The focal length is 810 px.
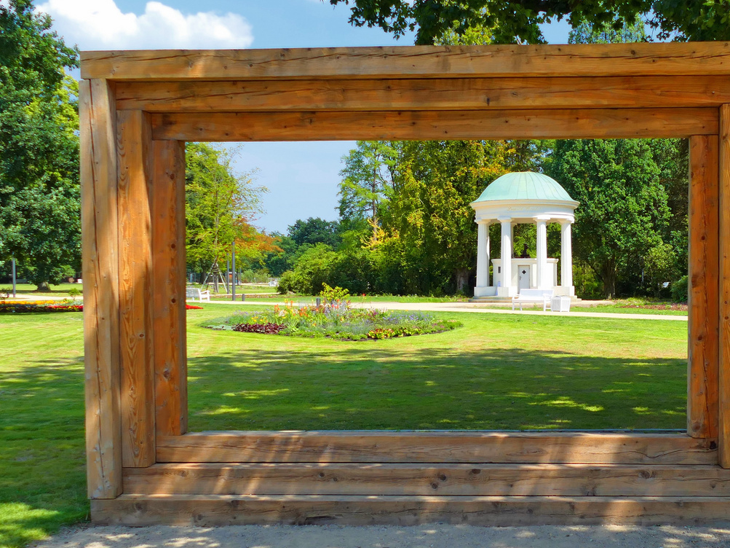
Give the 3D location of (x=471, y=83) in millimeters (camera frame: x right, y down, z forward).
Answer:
(712, -1251, 5310)

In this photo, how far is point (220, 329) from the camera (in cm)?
2020

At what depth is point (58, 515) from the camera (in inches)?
221

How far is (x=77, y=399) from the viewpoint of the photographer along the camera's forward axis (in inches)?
418

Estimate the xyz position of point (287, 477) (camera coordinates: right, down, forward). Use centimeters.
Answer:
(-51, 136, 548)

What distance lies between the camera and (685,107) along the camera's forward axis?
17.4 feet

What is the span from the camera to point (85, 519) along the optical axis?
5.56 meters

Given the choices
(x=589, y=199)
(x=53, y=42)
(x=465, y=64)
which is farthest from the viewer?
(x=589, y=199)

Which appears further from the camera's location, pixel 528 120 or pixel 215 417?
pixel 215 417

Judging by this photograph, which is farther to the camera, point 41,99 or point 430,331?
point 41,99

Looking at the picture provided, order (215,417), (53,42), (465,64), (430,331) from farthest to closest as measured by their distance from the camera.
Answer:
(53,42), (430,331), (215,417), (465,64)

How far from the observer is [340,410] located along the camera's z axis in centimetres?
911

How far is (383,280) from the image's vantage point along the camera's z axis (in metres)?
43.9

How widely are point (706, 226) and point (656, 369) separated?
7.04 meters

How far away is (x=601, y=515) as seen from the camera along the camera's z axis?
4.97 m

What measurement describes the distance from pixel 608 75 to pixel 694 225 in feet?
4.30

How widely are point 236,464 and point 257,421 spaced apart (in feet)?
9.25

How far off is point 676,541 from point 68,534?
374 cm

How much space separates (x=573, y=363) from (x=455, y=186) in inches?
1165

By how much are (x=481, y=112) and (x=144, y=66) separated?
218cm

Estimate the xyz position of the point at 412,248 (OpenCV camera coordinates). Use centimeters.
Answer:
(257, -136, 4276)

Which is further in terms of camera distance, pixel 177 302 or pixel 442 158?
pixel 442 158

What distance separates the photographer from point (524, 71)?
16.5 feet
